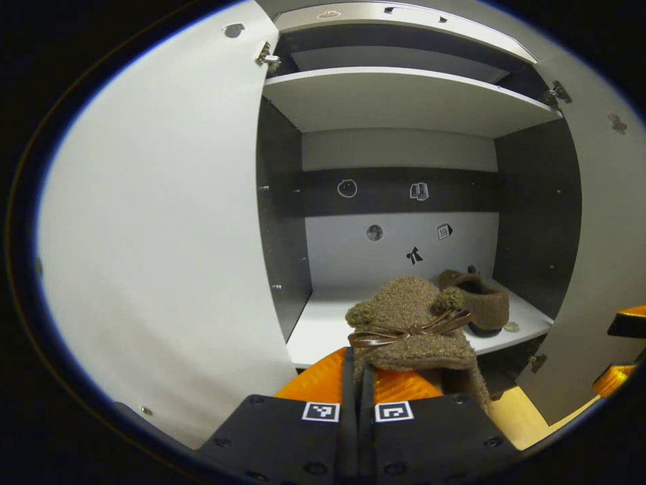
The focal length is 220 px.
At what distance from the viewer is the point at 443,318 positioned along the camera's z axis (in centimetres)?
11.5

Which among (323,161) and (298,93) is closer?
(298,93)

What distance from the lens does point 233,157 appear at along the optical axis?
0.594 ft

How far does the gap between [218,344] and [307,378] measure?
0.092 metres

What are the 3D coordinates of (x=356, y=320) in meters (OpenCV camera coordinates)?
(0.022, 0.061, 0.138)

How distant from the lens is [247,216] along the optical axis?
21.4 cm

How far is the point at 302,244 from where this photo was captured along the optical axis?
1.553ft

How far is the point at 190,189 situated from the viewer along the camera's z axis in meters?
0.131

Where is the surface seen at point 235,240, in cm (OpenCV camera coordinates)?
(-8.3, -0.3, 19.2)

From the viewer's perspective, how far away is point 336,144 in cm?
45.4

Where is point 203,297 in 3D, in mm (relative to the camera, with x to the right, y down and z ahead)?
(-92, 45, 140)

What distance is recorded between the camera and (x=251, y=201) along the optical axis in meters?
0.220

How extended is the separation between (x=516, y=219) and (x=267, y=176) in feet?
1.665

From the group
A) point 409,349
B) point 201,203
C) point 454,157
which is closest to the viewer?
point 409,349

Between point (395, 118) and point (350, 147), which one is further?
point (350, 147)

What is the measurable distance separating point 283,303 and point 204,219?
0.749ft

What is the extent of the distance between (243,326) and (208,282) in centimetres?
6.6

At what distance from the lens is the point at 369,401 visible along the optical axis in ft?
0.218

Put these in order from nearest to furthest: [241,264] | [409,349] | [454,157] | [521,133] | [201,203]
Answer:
1. [409,349]
2. [201,203]
3. [241,264]
4. [521,133]
5. [454,157]

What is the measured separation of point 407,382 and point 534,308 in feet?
1.406

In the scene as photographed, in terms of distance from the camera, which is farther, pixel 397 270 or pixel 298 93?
pixel 397 270

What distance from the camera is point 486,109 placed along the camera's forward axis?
0.729 ft

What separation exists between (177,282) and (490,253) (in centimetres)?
61.9
